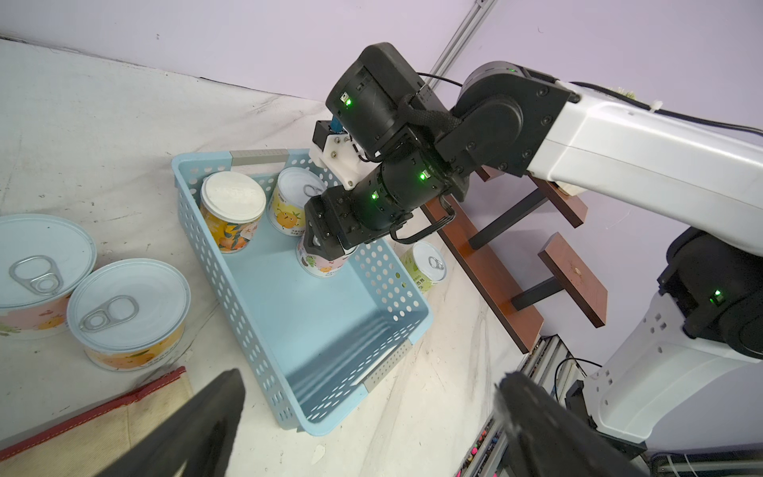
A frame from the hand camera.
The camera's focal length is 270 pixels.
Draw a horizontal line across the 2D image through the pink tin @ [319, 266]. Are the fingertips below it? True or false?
True.
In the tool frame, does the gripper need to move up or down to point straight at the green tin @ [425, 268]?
The gripper should go down.
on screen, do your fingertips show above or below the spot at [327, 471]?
The fingertips appear above the spot at [327, 471] in the shot.
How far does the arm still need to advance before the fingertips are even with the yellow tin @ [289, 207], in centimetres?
27.8 cm from the fingertips.
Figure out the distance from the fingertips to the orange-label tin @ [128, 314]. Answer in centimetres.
23.0 cm.
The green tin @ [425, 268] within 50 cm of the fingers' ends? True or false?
True.
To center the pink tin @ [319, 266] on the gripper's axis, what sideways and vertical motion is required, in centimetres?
Shift 7.6 cm left and 11.4 cm down.
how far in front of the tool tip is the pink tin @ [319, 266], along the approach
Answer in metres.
Still 0.247 m.
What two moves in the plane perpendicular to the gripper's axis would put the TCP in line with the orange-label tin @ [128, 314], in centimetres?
Shift 19.7 cm left and 6.1 cm down.
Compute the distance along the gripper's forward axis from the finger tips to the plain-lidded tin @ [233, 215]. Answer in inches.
Close to 8.1 in.
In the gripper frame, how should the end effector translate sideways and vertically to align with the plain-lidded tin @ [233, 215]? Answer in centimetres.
It's 15.3 cm left and 2.6 cm down.
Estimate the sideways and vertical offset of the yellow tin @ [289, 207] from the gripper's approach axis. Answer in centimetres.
Move 11.6 cm left and 4.5 cm down.
